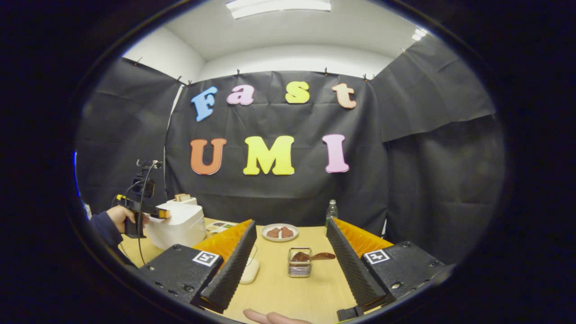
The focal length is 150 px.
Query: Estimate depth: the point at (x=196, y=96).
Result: 958 millimetres or so.
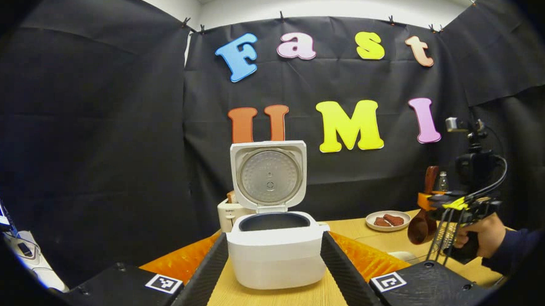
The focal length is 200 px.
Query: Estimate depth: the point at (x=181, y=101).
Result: 943 millimetres or so.
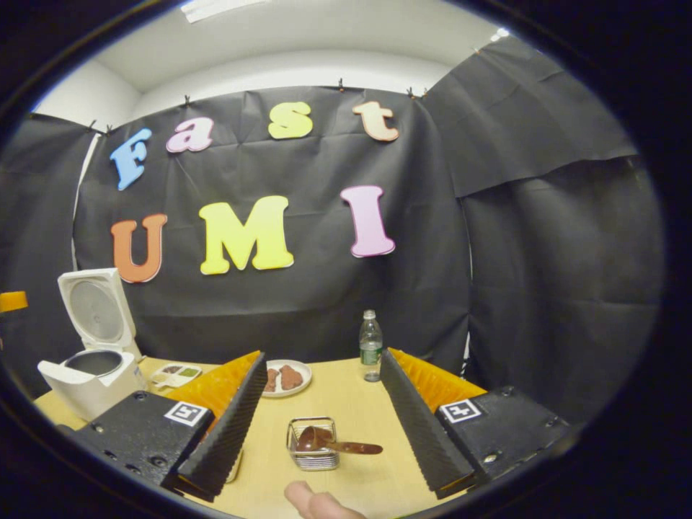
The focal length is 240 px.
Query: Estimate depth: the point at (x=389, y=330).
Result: 893 millimetres or so.
